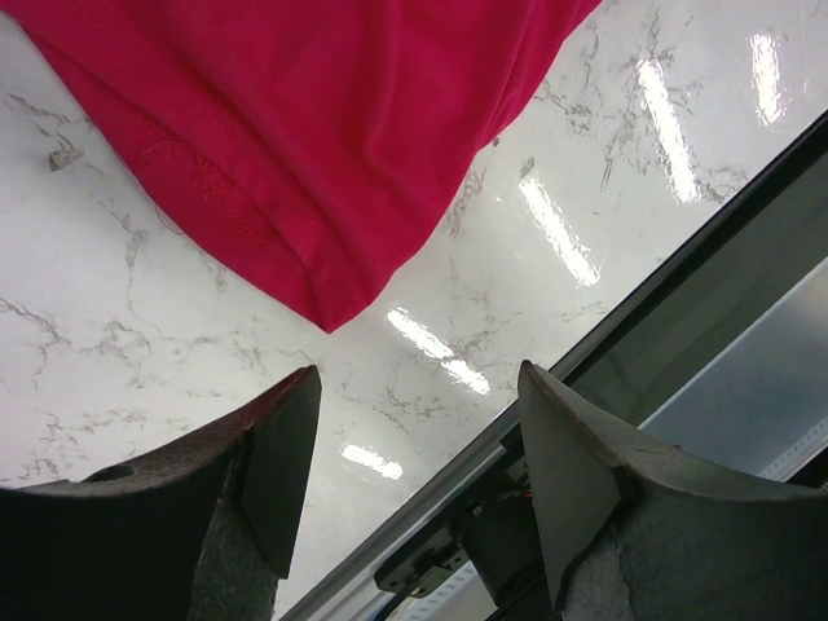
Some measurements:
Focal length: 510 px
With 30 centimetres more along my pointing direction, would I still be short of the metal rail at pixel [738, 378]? no
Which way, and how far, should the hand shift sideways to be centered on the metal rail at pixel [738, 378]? right: 29.9 centimetres
